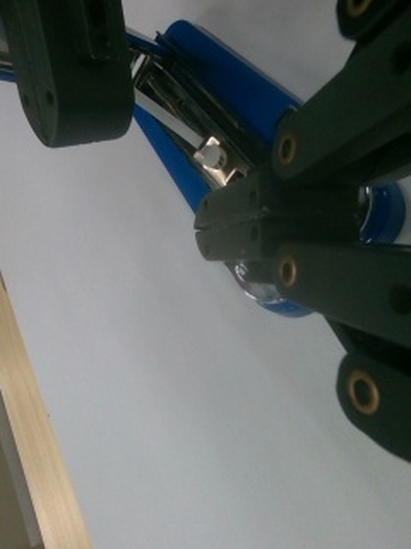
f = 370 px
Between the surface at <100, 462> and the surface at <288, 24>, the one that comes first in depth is the surface at <288, 24>.
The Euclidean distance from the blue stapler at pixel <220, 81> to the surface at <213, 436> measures 140 millimetres.
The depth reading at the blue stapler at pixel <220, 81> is 140 millimetres.
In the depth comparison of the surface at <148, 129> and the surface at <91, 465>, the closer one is the surface at <148, 129>.
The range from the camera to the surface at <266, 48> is 142 millimetres.
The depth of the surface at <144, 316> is 181 millimetres.
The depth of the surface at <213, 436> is 152 millimetres.
